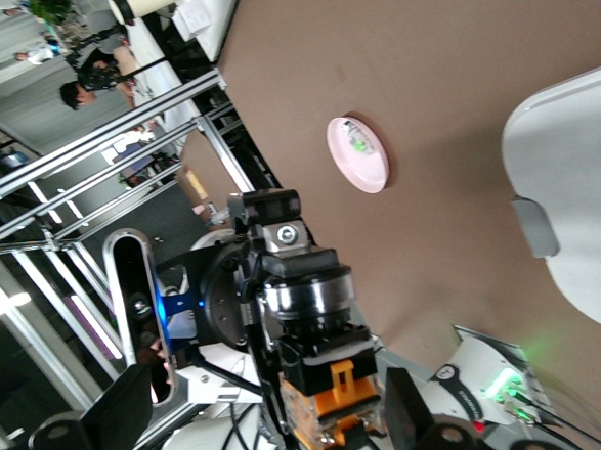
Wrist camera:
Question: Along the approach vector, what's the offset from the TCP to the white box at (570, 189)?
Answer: ~0.169 m

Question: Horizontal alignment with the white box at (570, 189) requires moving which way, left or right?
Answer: Right

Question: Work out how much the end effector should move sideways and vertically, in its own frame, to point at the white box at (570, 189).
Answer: 0.238 m to the right, then 0.075 m up

